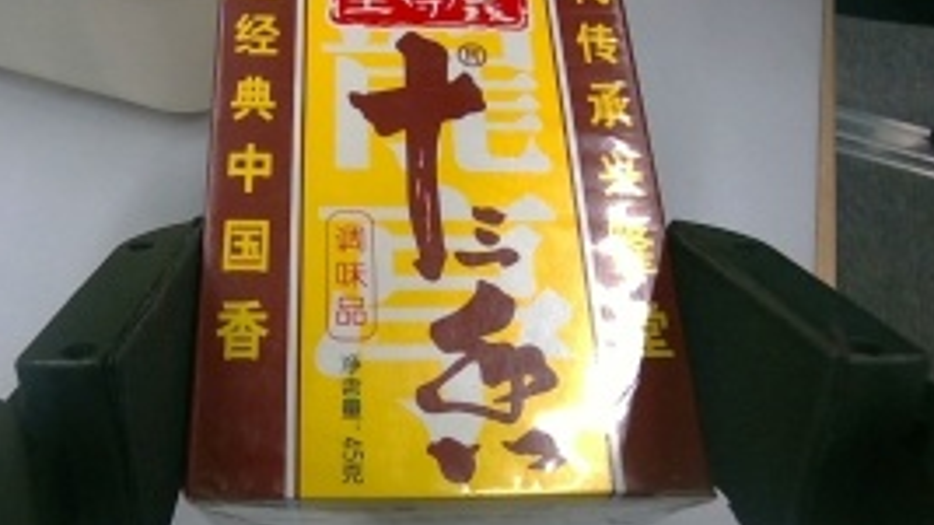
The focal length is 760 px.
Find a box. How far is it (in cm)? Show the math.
Location: (442, 348)
Endpoints: (211, 211), (659, 211)
Size in pixels = 659 - 211 = 448 px
True size: about 5.2 cm
Depth = focal length * true size / size in pixels = 760 * 5.2 / 448 = 8.8 cm
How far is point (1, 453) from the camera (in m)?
0.062
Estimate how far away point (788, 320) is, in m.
0.070
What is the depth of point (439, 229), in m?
0.087
